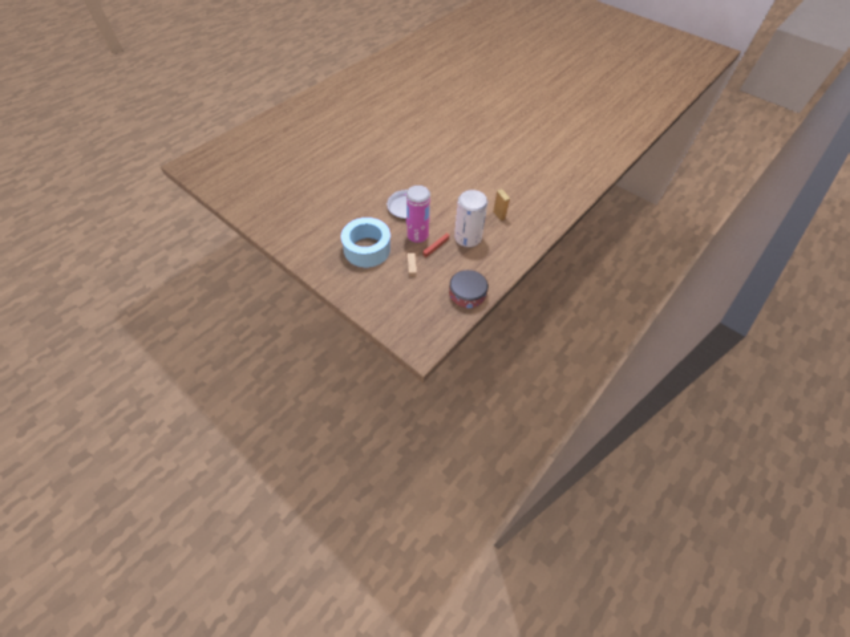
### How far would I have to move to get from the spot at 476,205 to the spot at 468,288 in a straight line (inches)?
7.3 in

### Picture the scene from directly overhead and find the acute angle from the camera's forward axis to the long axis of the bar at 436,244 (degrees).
42 degrees

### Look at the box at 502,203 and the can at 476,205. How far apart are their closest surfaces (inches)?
2.7 in

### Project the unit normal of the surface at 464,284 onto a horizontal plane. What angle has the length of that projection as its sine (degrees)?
0 degrees

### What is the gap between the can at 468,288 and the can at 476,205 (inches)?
3.6 in

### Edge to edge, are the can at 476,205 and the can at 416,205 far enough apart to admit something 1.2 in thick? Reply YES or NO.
YES

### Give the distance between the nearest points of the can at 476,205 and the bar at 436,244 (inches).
0.5 in

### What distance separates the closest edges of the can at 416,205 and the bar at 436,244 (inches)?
1.1 in

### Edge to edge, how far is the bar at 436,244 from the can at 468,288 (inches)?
3.7 in

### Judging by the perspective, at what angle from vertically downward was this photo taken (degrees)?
34 degrees

